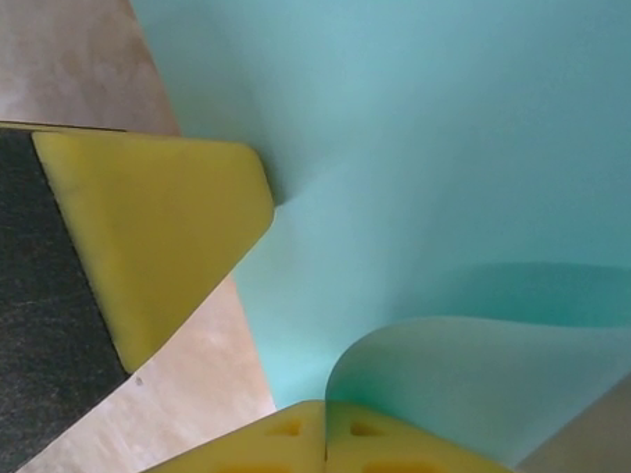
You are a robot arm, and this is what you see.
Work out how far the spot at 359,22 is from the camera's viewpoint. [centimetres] 7.8 cm.
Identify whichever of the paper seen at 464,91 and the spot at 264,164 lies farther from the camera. The spot at 264,164.
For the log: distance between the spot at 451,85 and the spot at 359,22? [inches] 0.7 in.
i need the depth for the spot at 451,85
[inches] 2.8 in.
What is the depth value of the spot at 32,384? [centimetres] 6.5 cm.
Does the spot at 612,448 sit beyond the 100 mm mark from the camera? No.
